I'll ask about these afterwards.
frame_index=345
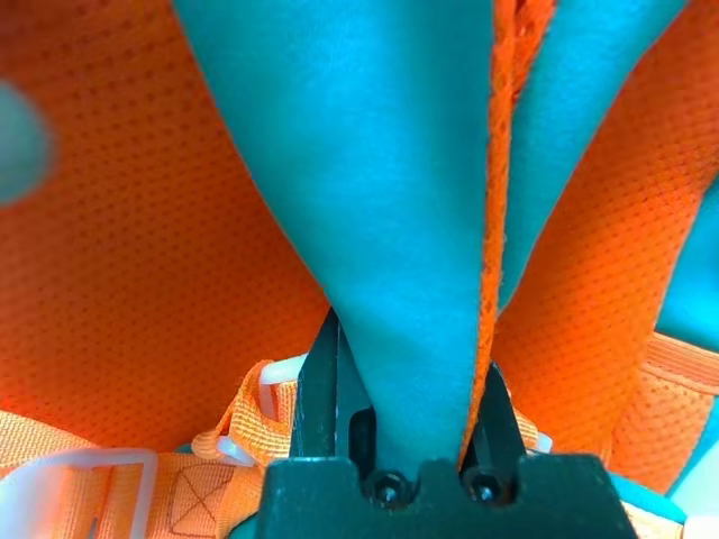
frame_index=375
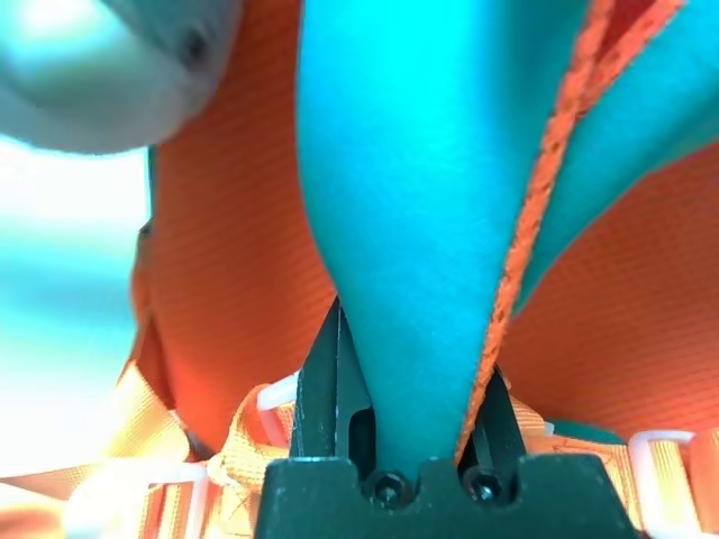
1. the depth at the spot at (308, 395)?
3 inches or so.
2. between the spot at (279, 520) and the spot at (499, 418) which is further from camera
The farther one is the spot at (499, 418).
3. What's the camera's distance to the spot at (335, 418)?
It's roughly 3 inches from the lens.
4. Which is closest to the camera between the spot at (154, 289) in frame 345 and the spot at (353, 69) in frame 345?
The spot at (353, 69) in frame 345, by the look of it.
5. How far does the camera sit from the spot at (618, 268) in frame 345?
It's 4 inches away.
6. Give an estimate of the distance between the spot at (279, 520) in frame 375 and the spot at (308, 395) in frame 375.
They're about 1 inch apart.
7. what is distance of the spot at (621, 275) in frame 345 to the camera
It's about 5 inches away.
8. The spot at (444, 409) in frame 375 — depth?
Estimated at 3 inches.
